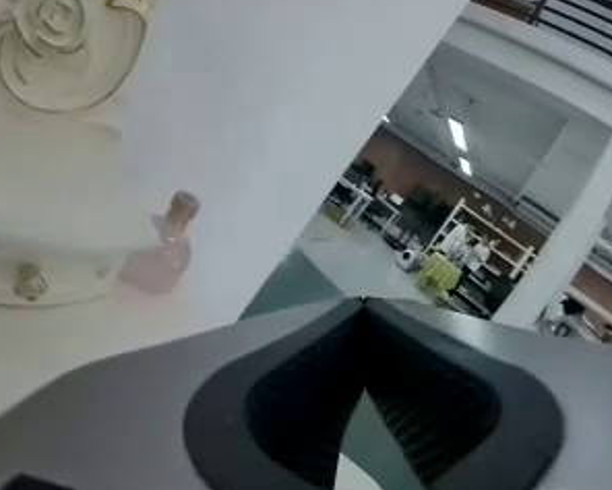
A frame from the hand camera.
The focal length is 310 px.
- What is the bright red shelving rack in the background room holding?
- The shelving rack is white, not red, and it holds assorted items that are too blurry to name.
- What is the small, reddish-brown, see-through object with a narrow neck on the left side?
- A small bottle
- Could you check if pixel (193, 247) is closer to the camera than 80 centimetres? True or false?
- true
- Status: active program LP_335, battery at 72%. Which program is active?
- LP_335
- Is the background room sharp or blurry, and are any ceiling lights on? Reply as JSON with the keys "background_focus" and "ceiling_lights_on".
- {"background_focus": "blurry", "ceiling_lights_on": true}
